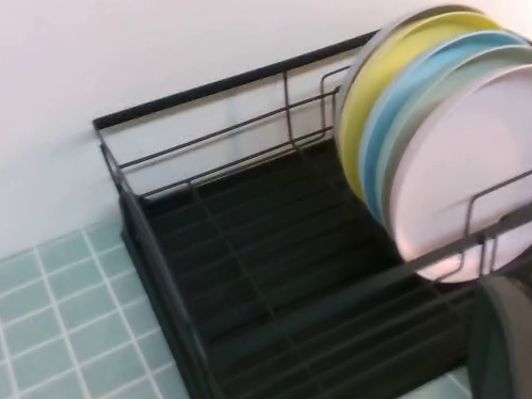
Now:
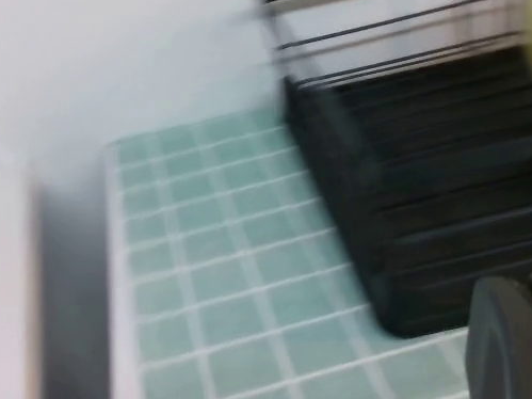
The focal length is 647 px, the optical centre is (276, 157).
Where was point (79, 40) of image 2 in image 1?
out of view
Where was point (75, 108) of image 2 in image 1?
out of view
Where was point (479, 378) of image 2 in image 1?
on the gripper
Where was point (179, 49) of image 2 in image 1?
[9, 185]
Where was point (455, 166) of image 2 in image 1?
[288, 309]
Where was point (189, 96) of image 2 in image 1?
[24, 226]
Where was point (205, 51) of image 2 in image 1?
[37, 183]
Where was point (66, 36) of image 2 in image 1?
out of view
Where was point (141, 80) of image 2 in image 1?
out of view
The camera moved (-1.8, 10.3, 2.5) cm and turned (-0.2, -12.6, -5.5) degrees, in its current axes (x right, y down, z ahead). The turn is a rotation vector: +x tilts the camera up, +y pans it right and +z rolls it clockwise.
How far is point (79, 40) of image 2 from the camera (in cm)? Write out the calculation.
Match in image 1: out of view, so can't triangulate
Depth ≈ 55.6 cm
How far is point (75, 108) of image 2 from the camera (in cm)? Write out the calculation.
Match in image 1: out of view, so can't triangulate
Depth ≈ 58.8 cm
